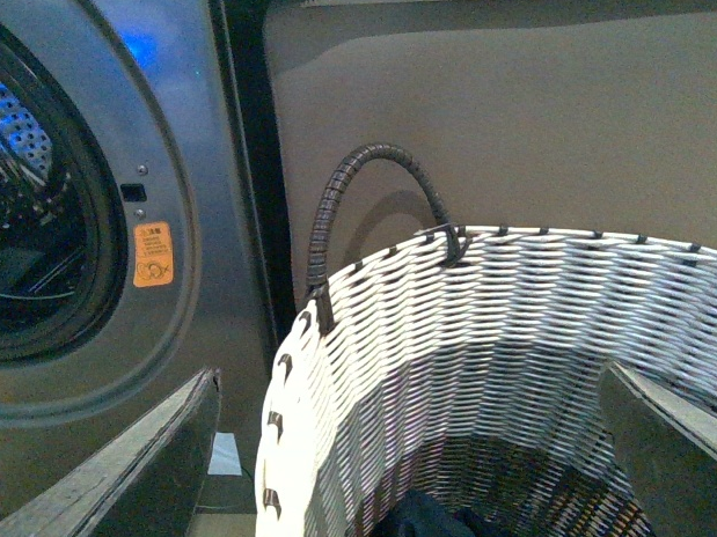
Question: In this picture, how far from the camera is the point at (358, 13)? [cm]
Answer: 32.4 cm

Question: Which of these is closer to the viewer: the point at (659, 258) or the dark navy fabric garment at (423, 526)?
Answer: the point at (659, 258)

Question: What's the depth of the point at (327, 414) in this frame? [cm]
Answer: 31.8 cm

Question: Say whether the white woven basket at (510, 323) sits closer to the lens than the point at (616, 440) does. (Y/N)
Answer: N

